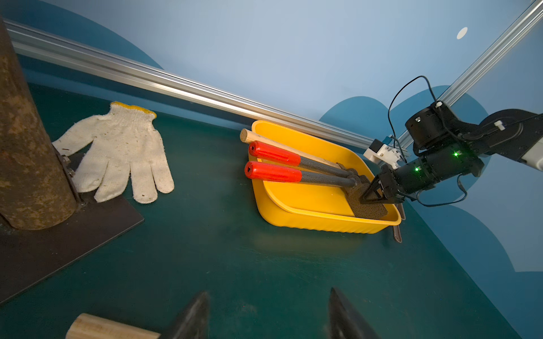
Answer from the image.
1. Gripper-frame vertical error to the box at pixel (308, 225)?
5.0 in down
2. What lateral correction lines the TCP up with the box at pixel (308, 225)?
2.9 in to the right
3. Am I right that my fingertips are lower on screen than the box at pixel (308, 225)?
yes
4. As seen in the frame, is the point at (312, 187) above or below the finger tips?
above
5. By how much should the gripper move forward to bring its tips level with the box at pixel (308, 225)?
approximately 8.3 in
